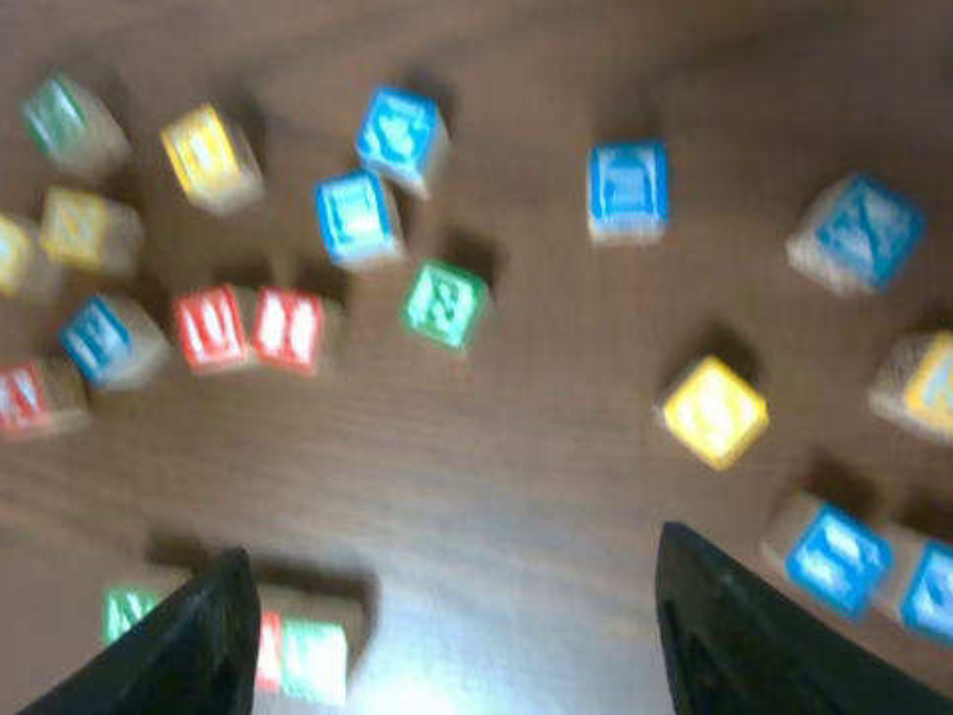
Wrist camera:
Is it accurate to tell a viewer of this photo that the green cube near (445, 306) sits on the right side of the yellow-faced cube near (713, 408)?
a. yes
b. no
b. no

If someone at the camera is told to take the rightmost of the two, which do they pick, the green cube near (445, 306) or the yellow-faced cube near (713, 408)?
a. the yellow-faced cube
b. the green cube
a. the yellow-faced cube

